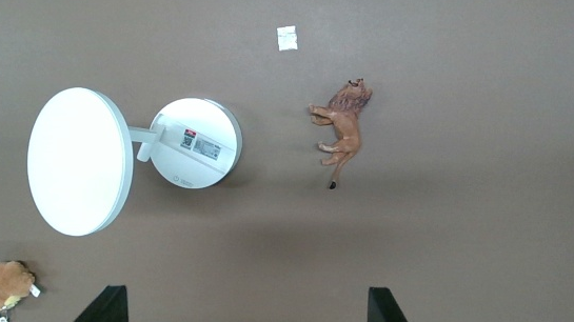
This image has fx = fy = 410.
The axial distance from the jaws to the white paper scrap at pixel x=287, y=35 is 38.3 centimeters.
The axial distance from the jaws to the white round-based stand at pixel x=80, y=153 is 15.7 centimeters.
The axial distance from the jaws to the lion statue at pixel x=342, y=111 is 36.3 centimeters.
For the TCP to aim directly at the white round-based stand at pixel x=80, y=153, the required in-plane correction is 14.2 centimeters left and 4.0 centimeters up.
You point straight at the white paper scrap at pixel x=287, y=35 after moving 2.5 centimeters right and 16.9 centimeters up.
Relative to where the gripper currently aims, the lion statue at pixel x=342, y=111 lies 9.6 centimeters right and 7.1 centimeters up.
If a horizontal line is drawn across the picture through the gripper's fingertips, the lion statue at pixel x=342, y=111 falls above it.
